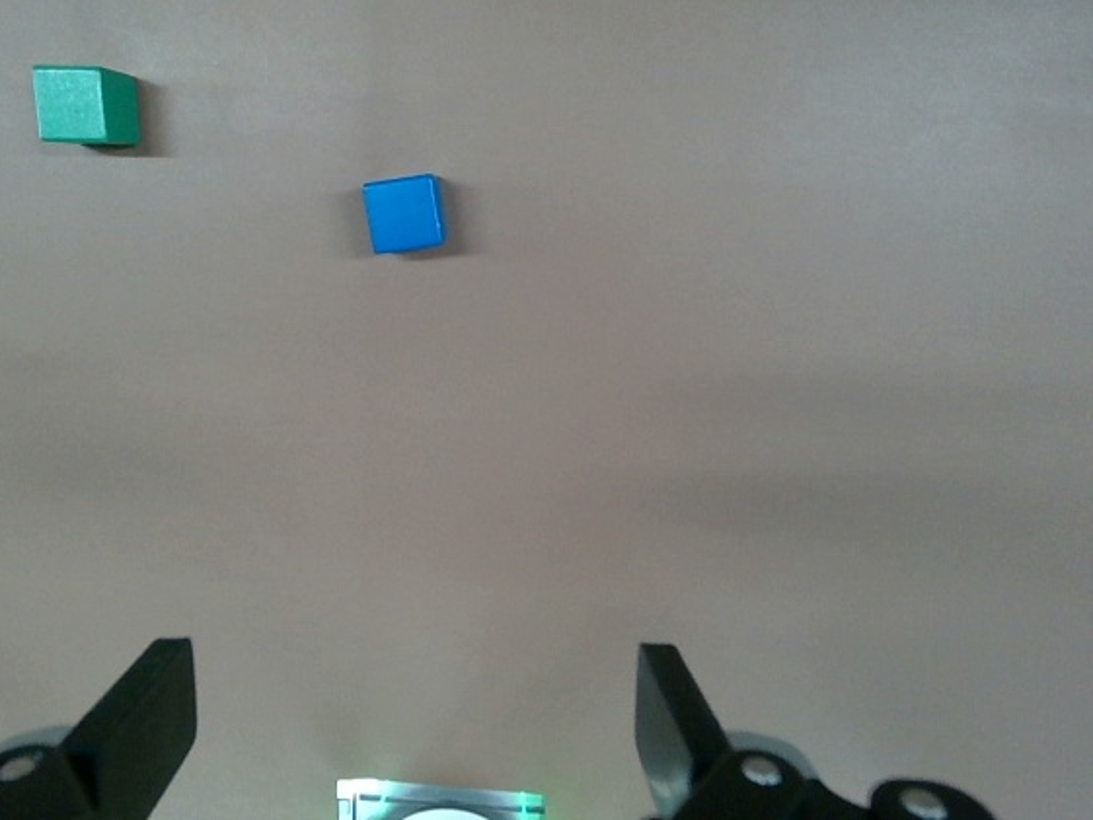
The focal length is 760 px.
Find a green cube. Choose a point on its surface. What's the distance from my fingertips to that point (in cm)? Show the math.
Where the fingertips would meet: pixel (424, 661), depth ≈ 16.4 cm
Green cube: pixel (86, 102), depth ≈ 51.4 cm
Forward = object depth − fingertip depth = 51.4 − 16.4 = 35.0 cm
Right of the fingertips ≈ -25.6 cm
Down from the fingertips ≈ -25.6 cm
Straight-line distance = √(forward² + right² + down²) = √(35.0² + (-25.6)² + (-25.6)²) = 50.4 cm
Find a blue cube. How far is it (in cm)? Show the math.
Location: (402, 207)
Opposite edges: (399, 177), (411, 250)
Apparent size = √((411 − 399)² + (250 − 177)²) = 74 px
Real size ≈ 5.1 cm
Distance = focal length × real size / apparent size = 760 × 5.1 / 74 = 52.4 cm
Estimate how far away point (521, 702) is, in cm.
67.7
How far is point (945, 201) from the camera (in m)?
0.553
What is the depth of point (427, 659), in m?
0.670
